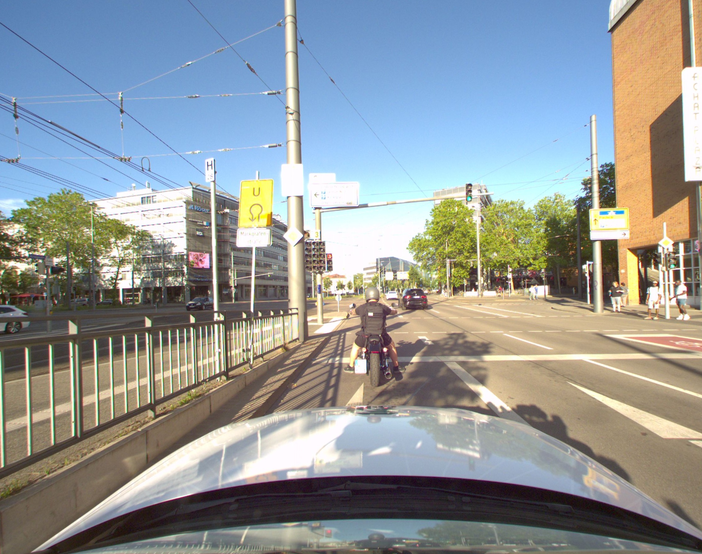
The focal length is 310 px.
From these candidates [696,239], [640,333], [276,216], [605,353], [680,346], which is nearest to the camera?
[276,216]

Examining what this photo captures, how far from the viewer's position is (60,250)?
50.8 metres

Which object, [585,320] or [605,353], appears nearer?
[605,353]

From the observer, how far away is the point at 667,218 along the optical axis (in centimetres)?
1718

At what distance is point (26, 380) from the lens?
15.8 ft

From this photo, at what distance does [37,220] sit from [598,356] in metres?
71.1

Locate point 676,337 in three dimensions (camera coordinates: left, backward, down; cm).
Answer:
(-980, -862, 179)

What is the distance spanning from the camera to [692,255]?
52.2ft

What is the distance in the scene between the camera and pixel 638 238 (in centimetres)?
1913

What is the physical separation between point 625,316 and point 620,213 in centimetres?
624

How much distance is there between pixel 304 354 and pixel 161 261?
73911 millimetres

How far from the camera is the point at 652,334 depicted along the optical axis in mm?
9220

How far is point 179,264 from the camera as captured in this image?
6737cm

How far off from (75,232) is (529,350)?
6792 centimetres

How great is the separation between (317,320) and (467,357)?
1007 cm

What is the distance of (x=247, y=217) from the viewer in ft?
18.6

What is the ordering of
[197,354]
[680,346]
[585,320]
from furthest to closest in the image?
[585,320], [680,346], [197,354]

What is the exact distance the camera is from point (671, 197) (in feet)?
55.7

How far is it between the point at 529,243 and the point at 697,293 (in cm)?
4684

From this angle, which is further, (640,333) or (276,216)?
(640,333)

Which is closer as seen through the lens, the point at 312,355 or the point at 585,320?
the point at 312,355

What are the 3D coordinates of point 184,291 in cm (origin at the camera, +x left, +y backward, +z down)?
(3498, -6670, 307)

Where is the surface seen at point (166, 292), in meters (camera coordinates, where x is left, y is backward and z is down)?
(39.97, -68.90, 3.45)
